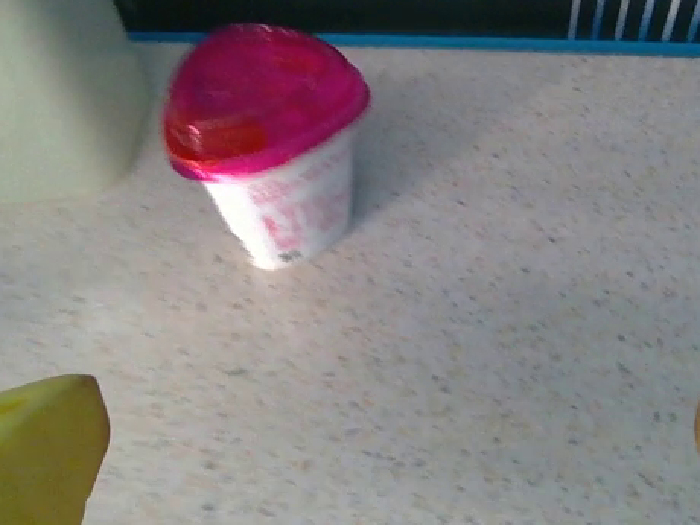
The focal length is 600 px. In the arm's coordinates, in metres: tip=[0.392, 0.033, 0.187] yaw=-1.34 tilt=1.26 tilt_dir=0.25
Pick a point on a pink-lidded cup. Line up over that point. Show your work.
Pink-lidded cup: at (268, 140)
Where the gripper would land: below the image
Gap right in the image ≈ -0.059 m
Gap up in the image ≈ 0.154 m
Image right, in the arm's axes = (cos(yaw), sin(yaw)) = (cos(-1.34), sin(-1.34)) = (0.229, -0.973)
Image up, in the arm's axes = (-sin(yaw), cos(yaw)) = (0.973, 0.229)
Move = gap right × image right + gap up × image up = -0.059 × (0.229, -0.973) + 0.154 × (0.973, 0.229) = (0.136, 0.093) m
New position = tip + move = (0.392, 0.033) + (0.136, 0.093) = (0.528, 0.126) m
Length of the move = √(0.136² + 0.093²) = 0.165 m
Lined up already (within 0.02 m)? 0.165 ≥ 0.02, so no
